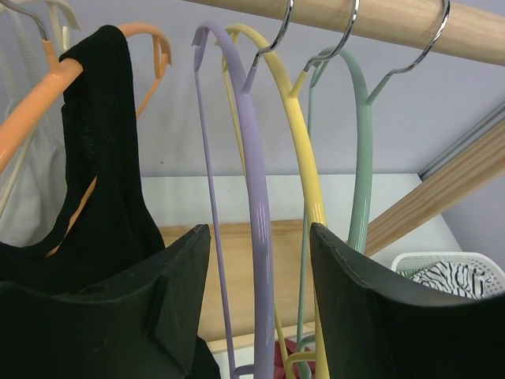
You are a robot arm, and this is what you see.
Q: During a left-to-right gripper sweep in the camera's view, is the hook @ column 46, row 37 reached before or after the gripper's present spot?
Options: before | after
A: before
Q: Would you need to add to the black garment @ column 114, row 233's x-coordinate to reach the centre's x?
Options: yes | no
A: yes
